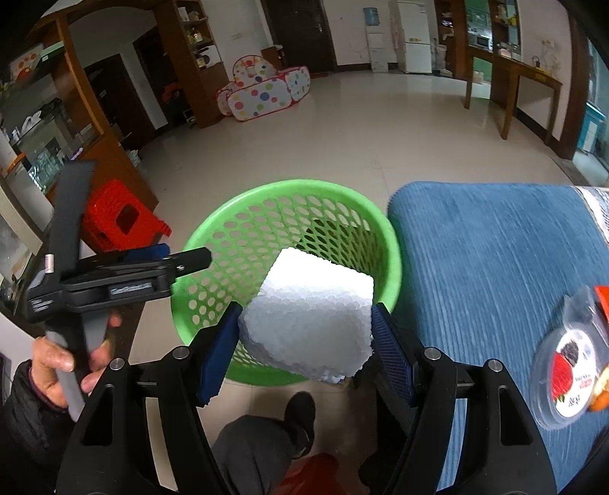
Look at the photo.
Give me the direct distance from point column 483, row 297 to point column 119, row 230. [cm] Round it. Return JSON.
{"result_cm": 148}

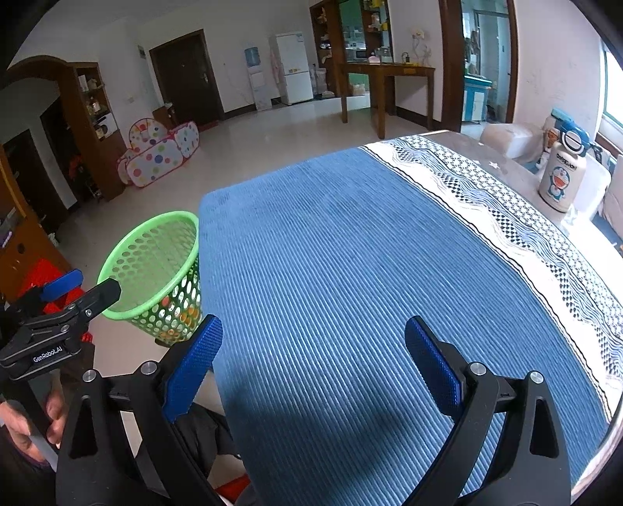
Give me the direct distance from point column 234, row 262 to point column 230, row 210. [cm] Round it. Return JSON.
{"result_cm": 12}

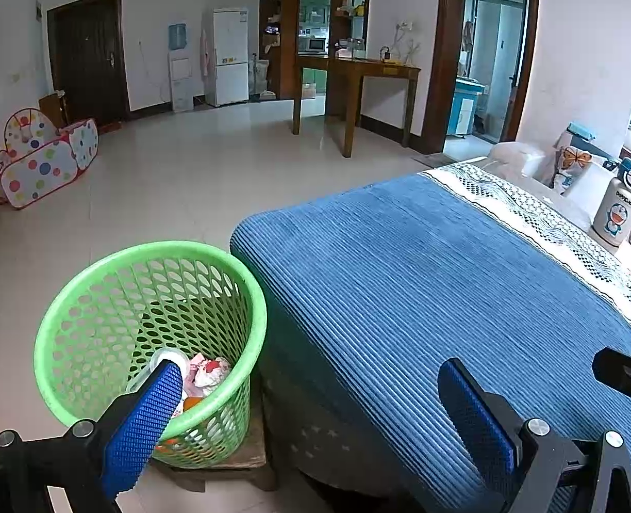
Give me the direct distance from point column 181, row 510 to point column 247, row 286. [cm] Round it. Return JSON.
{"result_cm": 72}

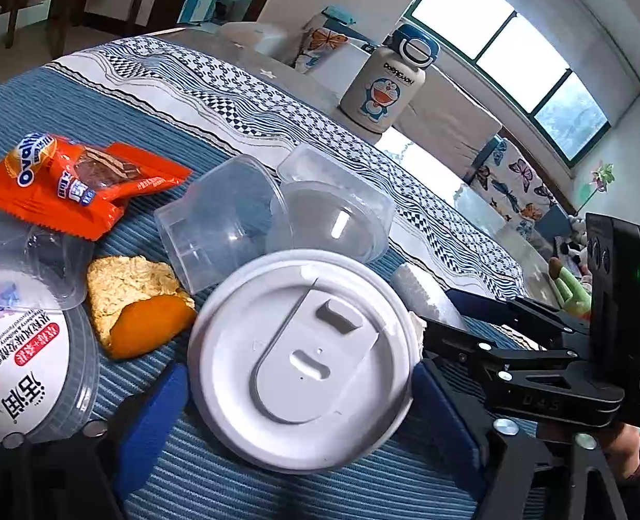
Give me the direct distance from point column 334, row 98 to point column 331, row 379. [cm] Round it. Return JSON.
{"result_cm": 45}

